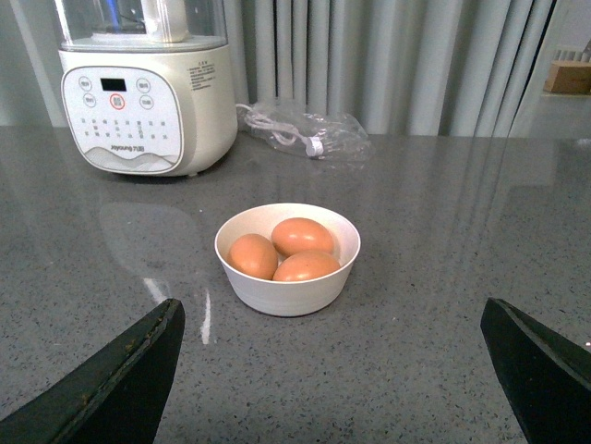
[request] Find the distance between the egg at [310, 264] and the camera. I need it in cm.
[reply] 27.5 centimetres
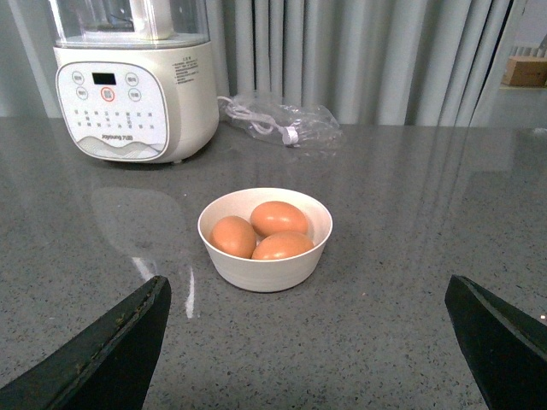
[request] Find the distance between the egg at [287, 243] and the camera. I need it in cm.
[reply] 27.6 centimetres
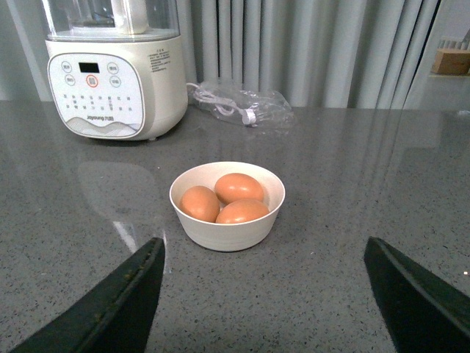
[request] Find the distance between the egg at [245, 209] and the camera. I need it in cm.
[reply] 27.6 centimetres
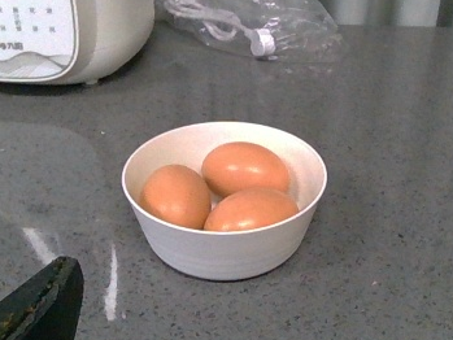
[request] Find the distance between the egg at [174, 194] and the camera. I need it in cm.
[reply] 29.3 centimetres
